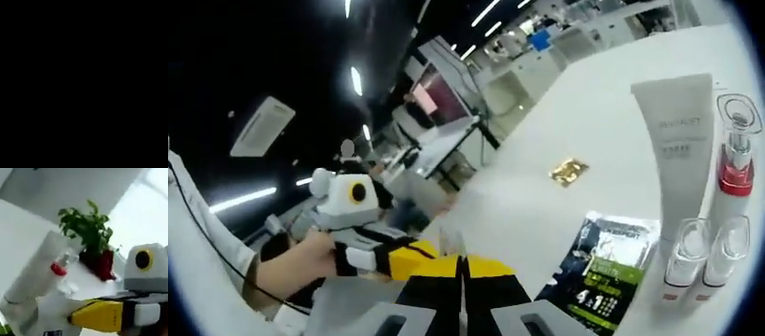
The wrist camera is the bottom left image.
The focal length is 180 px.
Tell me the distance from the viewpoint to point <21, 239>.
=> 0.75 metres
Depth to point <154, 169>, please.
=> 2.56 metres
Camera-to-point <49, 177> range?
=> 3.16 metres
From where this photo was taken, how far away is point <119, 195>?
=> 2.70 metres
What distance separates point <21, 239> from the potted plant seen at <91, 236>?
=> 0.45 metres
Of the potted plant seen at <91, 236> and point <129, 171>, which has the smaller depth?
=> the potted plant seen at <91, 236>
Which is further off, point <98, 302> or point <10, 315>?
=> point <10, 315>
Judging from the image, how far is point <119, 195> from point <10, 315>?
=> 2.69 metres
